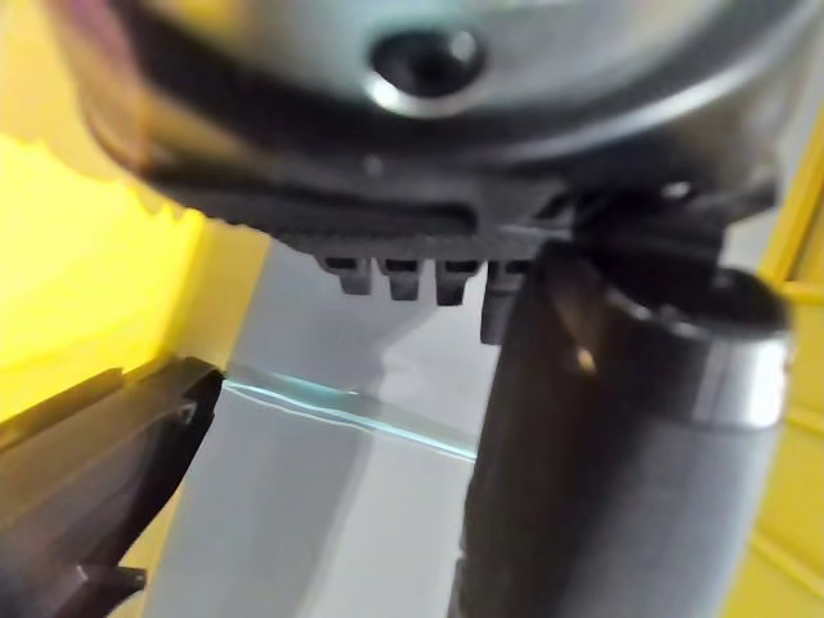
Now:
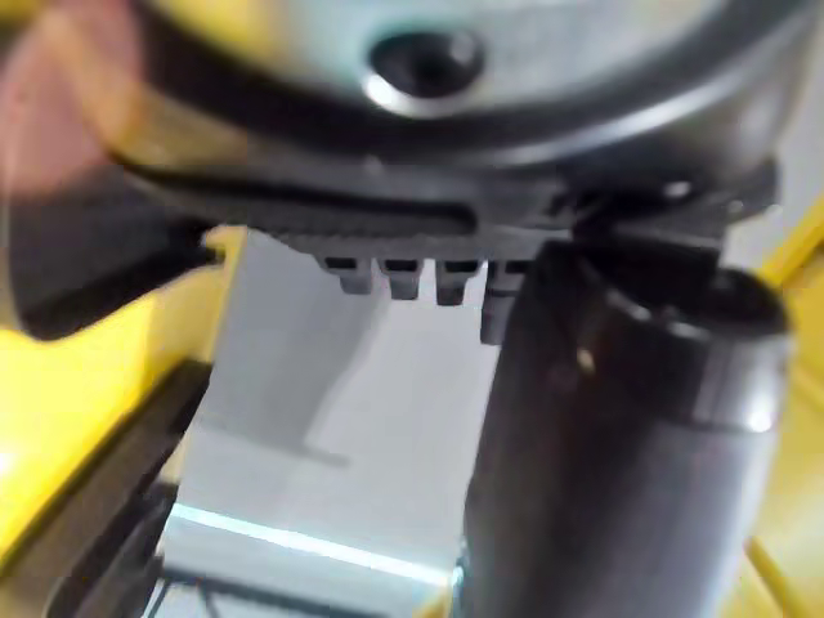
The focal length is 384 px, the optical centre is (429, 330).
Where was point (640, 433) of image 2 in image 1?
on the gripper
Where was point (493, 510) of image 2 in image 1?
on the gripper
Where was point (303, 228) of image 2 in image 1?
on the gripper
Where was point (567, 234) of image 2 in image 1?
on the gripper
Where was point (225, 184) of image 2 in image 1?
on the gripper
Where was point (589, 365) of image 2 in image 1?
on the gripper
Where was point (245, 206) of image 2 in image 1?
on the gripper
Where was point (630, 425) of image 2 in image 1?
on the gripper
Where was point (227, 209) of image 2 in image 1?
on the gripper
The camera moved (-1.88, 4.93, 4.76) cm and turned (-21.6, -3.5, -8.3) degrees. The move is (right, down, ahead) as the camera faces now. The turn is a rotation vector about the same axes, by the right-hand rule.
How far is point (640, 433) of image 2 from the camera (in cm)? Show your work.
Match in image 1: it moves with the camera, so can't triangulate
Depth ~ 4.7 cm
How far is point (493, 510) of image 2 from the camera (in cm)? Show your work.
Match in image 1: it moves with the camera, so can't triangulate
Depth ~ 6.5 cm
